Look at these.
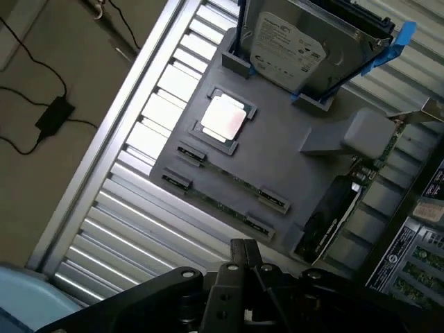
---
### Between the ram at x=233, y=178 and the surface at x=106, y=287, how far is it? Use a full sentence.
The straight-line distance between the surface at x=106, y=287 and the ram at x=233, y=178 is 21 centimetres.

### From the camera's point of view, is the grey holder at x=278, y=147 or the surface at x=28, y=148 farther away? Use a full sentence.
Comparing the grey holder at x=278, y=147 and the surface at x=28, y=148, the more distant object is the surface at x=28, y=148.

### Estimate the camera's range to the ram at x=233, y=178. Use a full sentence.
The distance from the camera to the ram at x=233, y=178 is 33 centimetres.

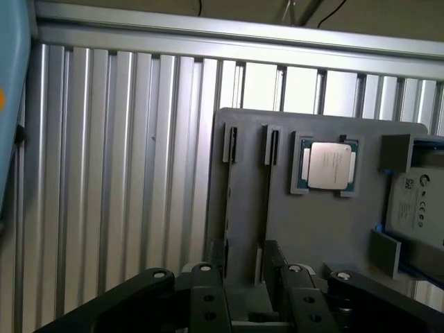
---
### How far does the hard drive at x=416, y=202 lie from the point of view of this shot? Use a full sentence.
The image puts the hard drive at x=416, y=202 at a depth of 23 centimetres.

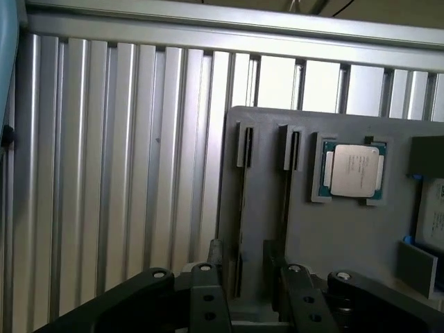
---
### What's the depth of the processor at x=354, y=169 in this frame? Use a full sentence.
Relative to the camera, the processor at x=354, y=169 sits at a depth of 22 centimetres.

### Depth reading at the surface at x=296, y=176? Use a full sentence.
The distance between the lens and the surface at x=296, y=176 is 23 centimetres.

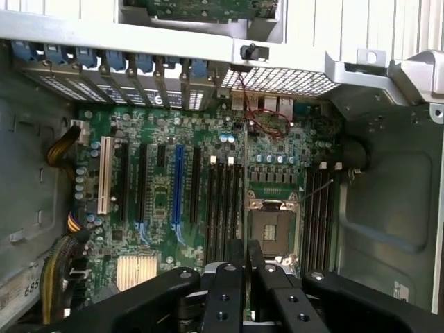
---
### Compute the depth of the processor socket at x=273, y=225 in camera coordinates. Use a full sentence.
The range from the camera to the processor socket at x=273, y=225 is 34 centimetres.

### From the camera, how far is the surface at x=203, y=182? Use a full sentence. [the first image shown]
Judging by eye, the surface at x=203, y=182 is 33 centimetres from the camera.

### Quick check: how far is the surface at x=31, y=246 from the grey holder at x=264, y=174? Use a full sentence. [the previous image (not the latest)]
The Euclidean distance from the surface at x=31, y=246 to the grey holder at x=264, y=174 measures 21 centimetres.

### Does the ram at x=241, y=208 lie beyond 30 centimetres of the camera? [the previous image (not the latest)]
no

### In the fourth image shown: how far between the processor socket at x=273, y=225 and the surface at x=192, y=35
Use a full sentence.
The segment joining the processor socket at x=273, y=225 and the surface at x=192, y=35 has a length of 25 centimetres.

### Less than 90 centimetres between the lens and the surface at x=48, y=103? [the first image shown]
no

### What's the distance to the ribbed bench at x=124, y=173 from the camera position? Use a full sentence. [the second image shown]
The ribbed bench at x=124, y=173 has a depth from the camera of 26 centimetres.

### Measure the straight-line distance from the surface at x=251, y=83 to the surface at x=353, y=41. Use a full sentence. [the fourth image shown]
The surface at x=251, y=83 and the surface at x=353, y=41 are 21 centimetres apart.

